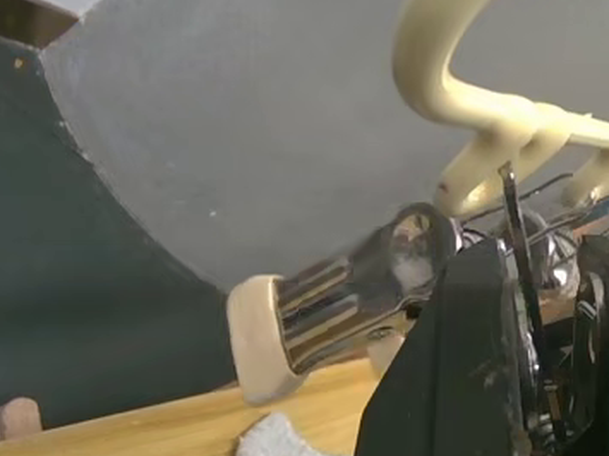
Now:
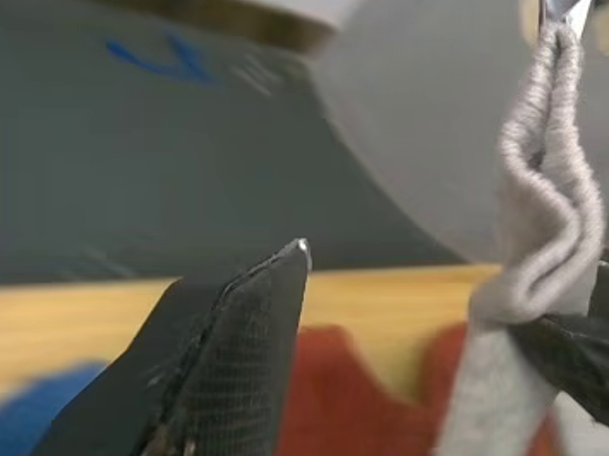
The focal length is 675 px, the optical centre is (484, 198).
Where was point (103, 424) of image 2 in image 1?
on the gripper
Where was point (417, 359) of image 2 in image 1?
out of view
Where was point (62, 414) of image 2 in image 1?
on the gripper
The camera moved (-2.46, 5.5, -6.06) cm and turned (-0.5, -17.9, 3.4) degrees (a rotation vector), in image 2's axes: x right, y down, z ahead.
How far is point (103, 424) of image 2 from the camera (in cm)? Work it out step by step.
In image 1: it moves with the camera, so can't triangulate
Depth ≈ 6.0 cm
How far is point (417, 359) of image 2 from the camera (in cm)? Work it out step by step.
In image 1: out of view, so can't triangulate
Depth ≈ 33.1 cm
